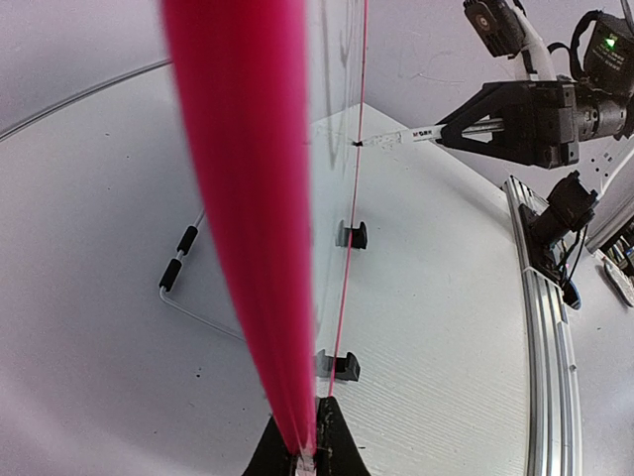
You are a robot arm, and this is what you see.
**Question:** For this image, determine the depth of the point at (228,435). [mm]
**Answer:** 201 mm

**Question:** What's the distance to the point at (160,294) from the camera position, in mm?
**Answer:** 254 mm

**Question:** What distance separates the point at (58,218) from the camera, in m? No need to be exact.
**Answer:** 0.26 m

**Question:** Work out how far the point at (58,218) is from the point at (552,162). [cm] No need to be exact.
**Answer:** 42 cm

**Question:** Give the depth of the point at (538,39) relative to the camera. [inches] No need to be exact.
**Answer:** 8 in

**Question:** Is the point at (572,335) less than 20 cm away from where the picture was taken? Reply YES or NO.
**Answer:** NO

